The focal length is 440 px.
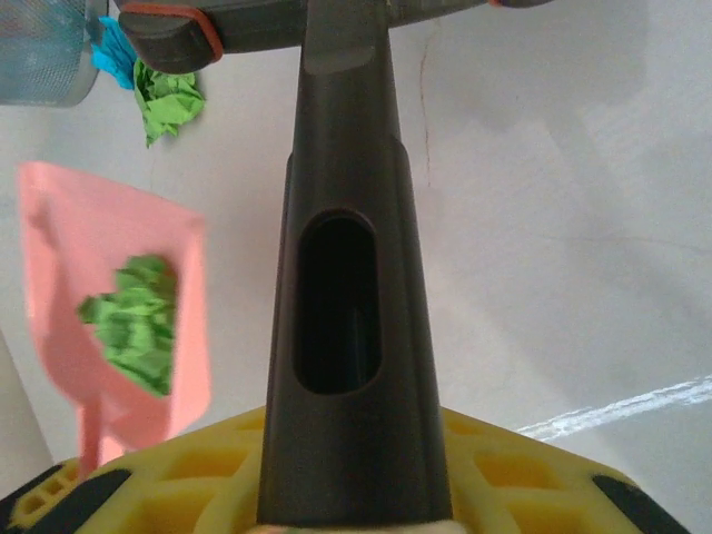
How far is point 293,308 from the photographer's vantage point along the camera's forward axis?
0.060m

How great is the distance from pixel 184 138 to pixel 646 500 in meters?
0.362

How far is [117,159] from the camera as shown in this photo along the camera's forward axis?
411 mm

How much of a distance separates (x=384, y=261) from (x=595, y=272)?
0.168 meters

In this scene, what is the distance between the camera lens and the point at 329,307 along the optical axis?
6.3cm

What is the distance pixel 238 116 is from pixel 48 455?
75.8cm

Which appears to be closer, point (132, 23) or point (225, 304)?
point (132, 23)

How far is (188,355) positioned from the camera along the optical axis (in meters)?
0.191

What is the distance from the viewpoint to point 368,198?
2.54 inches

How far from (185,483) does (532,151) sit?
0.193m

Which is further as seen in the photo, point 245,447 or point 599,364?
point 599,364

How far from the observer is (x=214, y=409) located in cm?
39.4

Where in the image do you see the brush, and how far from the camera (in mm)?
[339, 279], 65 mm

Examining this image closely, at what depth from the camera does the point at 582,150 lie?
0.188 m

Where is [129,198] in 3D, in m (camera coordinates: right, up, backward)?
(-0.106, 0.032, -0.206)

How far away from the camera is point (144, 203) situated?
20.0 cm

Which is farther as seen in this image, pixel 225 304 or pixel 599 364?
pixel 225 304

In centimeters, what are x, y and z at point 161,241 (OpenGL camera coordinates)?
(-8.7, 1.1, -19.8)
